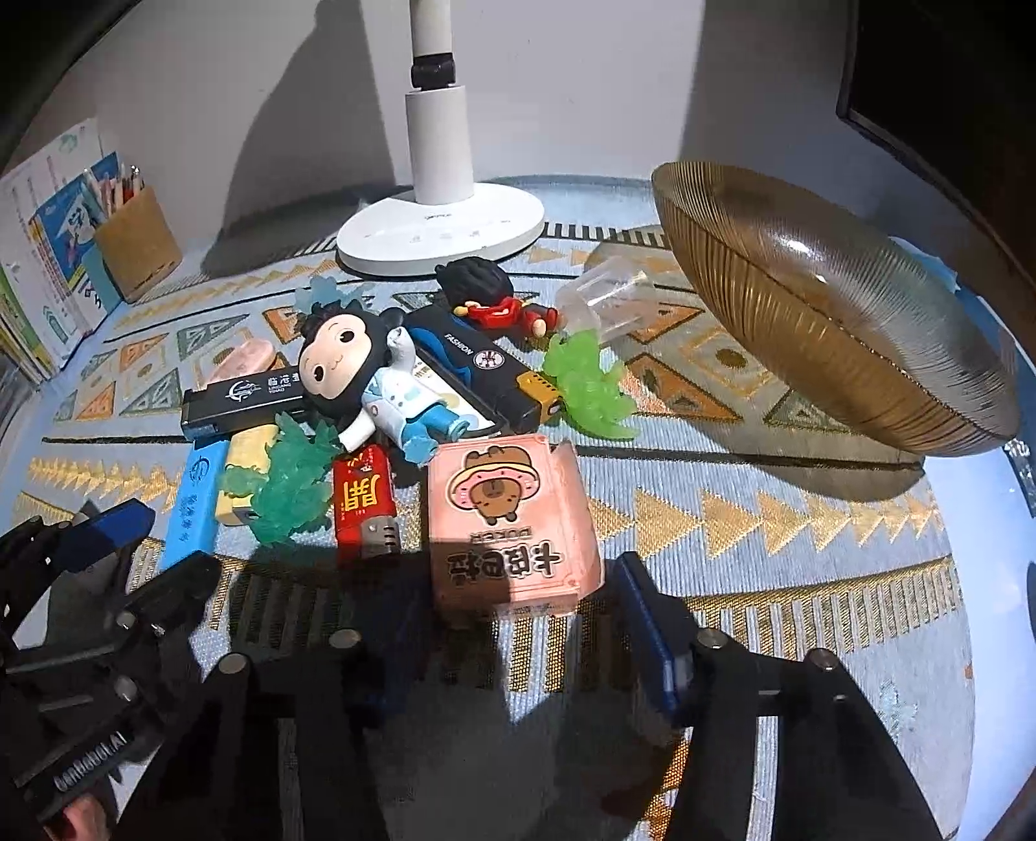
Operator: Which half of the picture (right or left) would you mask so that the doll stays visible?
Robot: right
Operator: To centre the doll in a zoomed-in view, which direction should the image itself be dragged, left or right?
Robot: right
